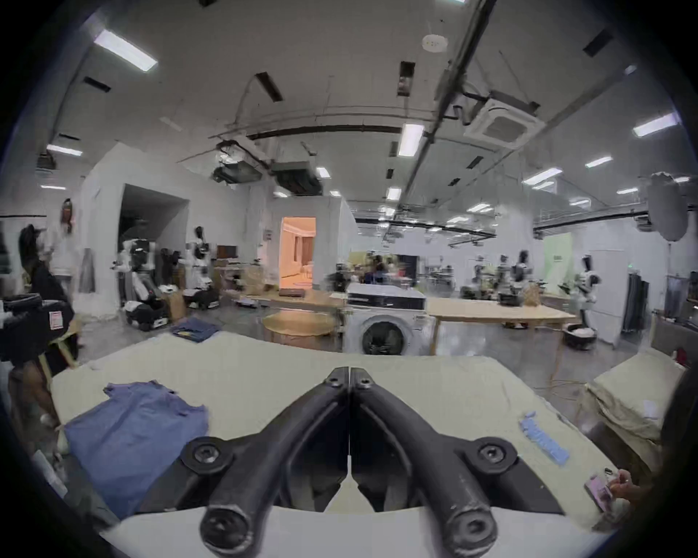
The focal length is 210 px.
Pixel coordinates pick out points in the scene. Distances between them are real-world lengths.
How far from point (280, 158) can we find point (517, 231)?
25.506ft

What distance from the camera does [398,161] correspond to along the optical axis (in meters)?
7.12

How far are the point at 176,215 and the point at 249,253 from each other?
8.229ft

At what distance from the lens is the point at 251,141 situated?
10.718ft

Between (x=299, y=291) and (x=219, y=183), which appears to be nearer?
(x=299, y=291)

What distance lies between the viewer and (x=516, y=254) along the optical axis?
15.993 feet

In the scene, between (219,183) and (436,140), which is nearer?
(219,183)

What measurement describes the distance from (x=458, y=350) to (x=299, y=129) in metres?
4.83

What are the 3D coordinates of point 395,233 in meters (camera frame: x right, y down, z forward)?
(1.921, -1.901, 8.229)

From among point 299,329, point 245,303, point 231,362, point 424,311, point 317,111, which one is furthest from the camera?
point 317,111

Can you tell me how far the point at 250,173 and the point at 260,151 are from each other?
142.0cm

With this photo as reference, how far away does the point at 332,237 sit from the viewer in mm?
6377

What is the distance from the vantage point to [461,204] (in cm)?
760.2

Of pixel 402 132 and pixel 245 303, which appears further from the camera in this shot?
pixel 245 303

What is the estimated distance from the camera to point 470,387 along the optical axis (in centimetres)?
71.4

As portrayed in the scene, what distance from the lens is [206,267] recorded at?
10.992ft

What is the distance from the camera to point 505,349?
92.68 inches

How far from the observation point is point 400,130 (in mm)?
3211

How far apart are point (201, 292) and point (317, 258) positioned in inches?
150.45

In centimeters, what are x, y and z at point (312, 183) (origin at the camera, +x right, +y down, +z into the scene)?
(-105.4, -277.1, 550.2)

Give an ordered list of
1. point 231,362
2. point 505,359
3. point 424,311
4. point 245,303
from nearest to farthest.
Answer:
point 231,362 < point 424,311 < point 505,359 < point 245,303

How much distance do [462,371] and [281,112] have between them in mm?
6649

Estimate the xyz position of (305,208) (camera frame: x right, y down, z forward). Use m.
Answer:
(-1.407, -2.279, 6.301)
